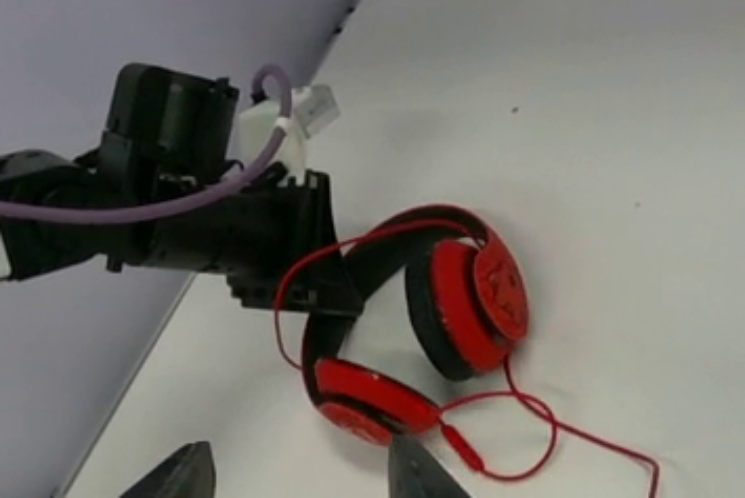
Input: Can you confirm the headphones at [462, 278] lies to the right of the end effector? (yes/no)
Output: Yes.
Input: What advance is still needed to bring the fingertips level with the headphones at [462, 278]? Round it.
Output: 27 cm or so.
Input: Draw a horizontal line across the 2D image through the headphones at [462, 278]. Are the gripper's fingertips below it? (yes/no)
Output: Yes.
